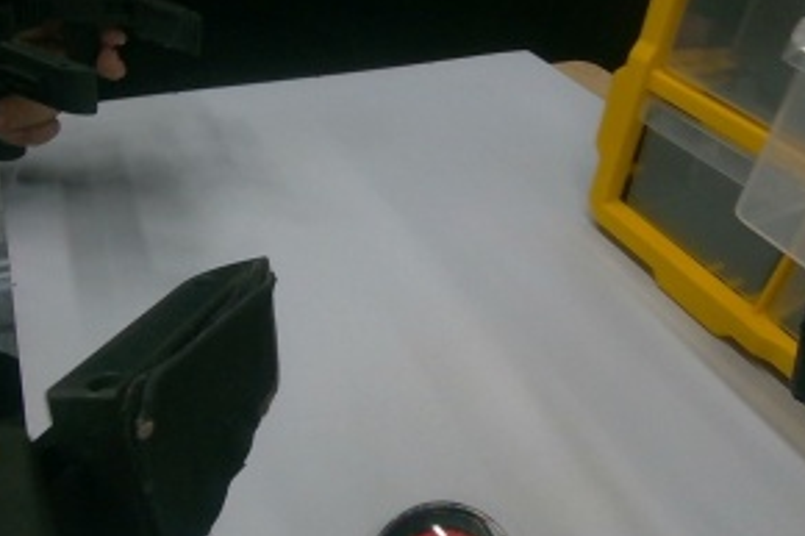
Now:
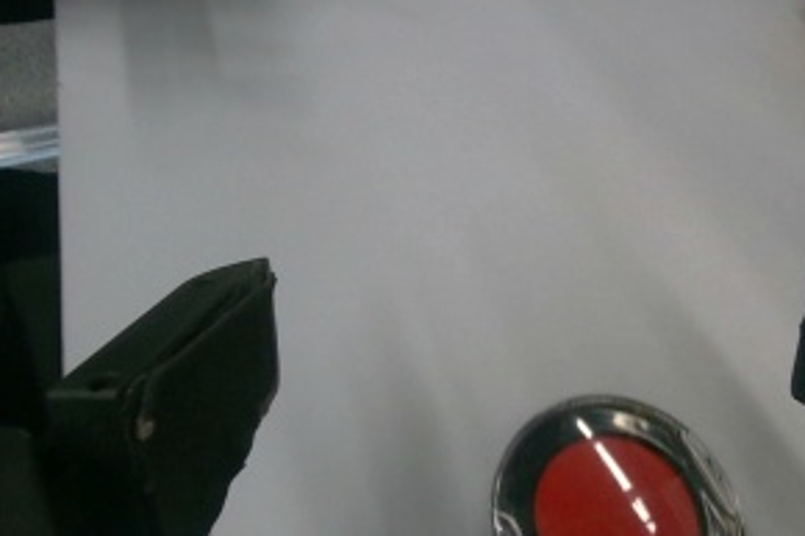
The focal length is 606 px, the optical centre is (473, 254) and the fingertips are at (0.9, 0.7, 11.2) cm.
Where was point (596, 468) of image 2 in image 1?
out of view
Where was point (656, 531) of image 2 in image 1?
out of view
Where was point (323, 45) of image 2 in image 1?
[233, 240]
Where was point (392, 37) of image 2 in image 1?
[286, 232]
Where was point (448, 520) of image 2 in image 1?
out of view
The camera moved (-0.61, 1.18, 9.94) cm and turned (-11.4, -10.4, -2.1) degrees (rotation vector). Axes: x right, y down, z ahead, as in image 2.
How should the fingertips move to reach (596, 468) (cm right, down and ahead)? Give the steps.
Same point in image 1: out of view, so can't triangulate
Depth: about 15.5 cm
Right of the camera = (x - centre x) * depth / focal length = (596 - 473) * 15.5 / 606 = 3.1 cm
Down from the camera = (y - centre y) * depth / focal length = (468 - 254) * 15.5 / 606 = 5.5 cm
Offset = (right, down, depth) - fingertips = (3.1, 5.5, 15.5) - (0.9, 0.7, 11.2) = (2.2, 4.8, 4.3) cm
Between the fingers? no
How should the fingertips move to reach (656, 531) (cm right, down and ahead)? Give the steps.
Same point in image 1: out of view, so can't triangulate
Depth: about 14.5 cm
Right of the camera = (x - centre x) * depth / focal length = (656 - 473) * 14.5 / 606 = 4.4 cm
Down from the camera = (y - centre y) * depth / focal length = (531 - 254) * 14.5 / 606 = 6.6 cm
Offset = (right, down, depth) - fingertips = (4.4, 6.6, 14.5) - (0.9, 0.7, 11.2) = (3.5, 5.9, 3.3) cm
Between the fingers? no
